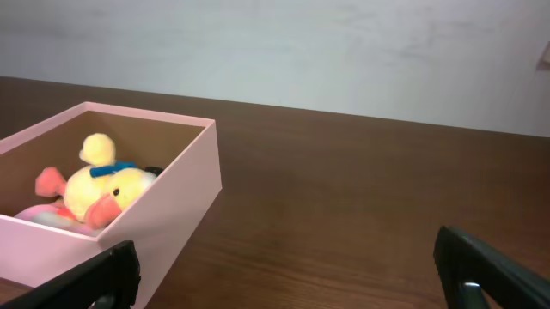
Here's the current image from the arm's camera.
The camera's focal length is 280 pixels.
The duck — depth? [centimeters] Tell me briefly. About 27.5 centimeters.
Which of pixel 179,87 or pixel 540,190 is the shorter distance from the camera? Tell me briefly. I'd say pixel 540,190.
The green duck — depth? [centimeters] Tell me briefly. This image doesn't seem to have a green duck in it.
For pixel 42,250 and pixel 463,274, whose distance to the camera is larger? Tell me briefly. It would be pixel 42,250.
